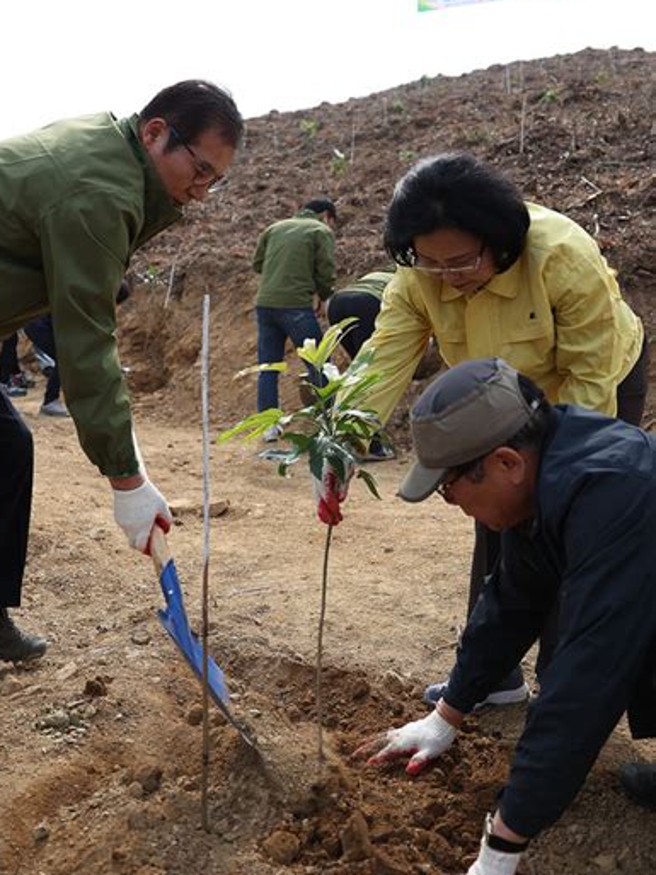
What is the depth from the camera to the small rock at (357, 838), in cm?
222.3
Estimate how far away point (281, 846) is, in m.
2.250
